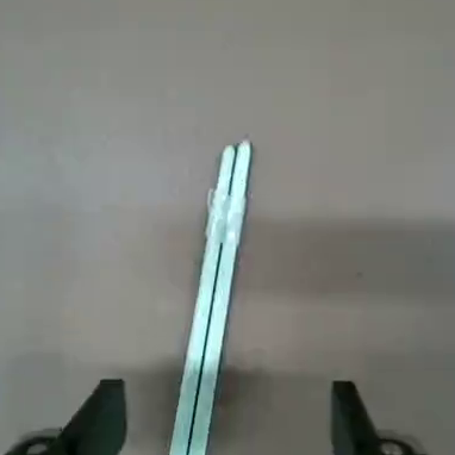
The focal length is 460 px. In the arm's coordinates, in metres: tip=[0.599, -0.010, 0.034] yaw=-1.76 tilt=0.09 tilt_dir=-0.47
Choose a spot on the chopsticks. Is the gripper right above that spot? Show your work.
Chopsticks: pixel (214, 299)
Spot straight below the gripper: (233, 366)
Offset right in the picture ≈ -0.007 m
Offset up in the picture ≈ 0.028 m
Picture right, in the arm's axes = (cos(yaw), sin(yaw)) = (cos(-1.76), sin(-1.76)) = (-0.188, -0.982)
Picture up, in the arm's axes = (-sin(yaw), cos(yaw)) = (0.982, -0.188)
Move = offset right × picture right + offset up × picture up = -0.007 × (-0.188, -0.982) + 0.028 × (0.982, -0.188) = (0.029, 0.002) m
Target = tip + move = (0.599, -0.010) + (0.029, 0.002) = (0.628, -0.008) m
Distance to move = √(0.029² + 0.002²) = 0.029 m
Lined up (within 0.02 m)? 0.029 ≥ 0.02, so no
